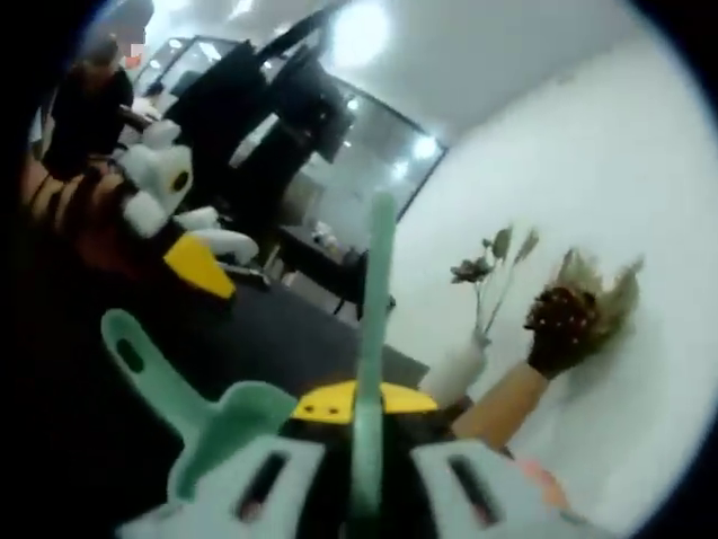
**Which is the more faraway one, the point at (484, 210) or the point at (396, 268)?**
The point at (396, 268).

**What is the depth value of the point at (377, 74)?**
1660 millimeters.

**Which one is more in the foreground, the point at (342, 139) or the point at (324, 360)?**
The point at (324, 360).

